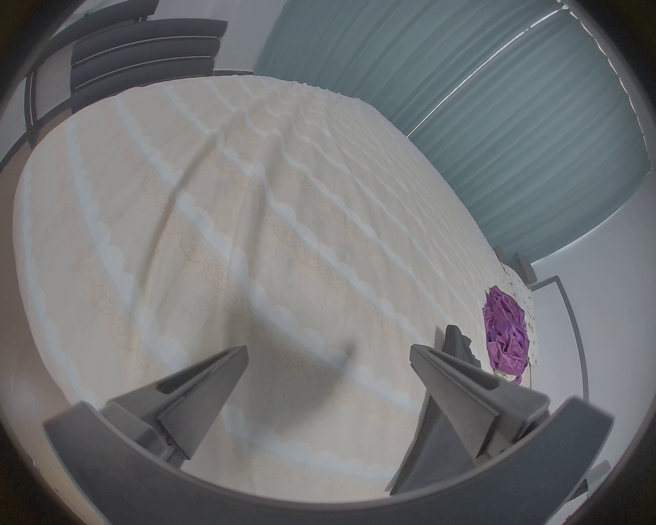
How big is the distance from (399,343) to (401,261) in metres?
0.113

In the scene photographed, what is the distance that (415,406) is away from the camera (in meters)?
0.147

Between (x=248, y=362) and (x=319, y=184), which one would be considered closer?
(x=248, y=362)

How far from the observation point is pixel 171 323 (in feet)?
0.270

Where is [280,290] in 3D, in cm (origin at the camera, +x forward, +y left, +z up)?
(13.3, 3.6, -2.1)

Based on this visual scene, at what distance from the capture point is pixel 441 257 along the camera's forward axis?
32.9 cm

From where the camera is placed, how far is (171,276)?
93 mm

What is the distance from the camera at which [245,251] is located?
127 mm

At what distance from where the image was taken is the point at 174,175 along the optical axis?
0.381ft

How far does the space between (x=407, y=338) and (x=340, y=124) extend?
47.8 cm

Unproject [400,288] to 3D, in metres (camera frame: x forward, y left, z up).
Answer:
(0.211, -0.091, -0.032)

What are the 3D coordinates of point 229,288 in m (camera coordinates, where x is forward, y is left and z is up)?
(0.112, 0.067, -0.018)

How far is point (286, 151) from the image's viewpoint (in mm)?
207

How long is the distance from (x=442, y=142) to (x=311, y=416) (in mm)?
1650

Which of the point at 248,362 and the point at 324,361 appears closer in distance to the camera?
the point at 248,362

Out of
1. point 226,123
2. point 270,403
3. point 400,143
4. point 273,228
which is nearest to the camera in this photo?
point 270,403

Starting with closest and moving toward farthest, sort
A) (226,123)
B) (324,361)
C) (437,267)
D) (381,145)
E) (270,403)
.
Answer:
(270,403) → (324,361) → (226,123) → (437,267) → (381,145)

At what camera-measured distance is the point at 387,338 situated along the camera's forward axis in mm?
167

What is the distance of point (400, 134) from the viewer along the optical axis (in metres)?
0.827

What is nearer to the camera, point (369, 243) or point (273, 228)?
point (273, 228)

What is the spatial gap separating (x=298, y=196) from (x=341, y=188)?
0.079 meters

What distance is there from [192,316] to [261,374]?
5.8cm

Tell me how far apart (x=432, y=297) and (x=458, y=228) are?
0.470 meters
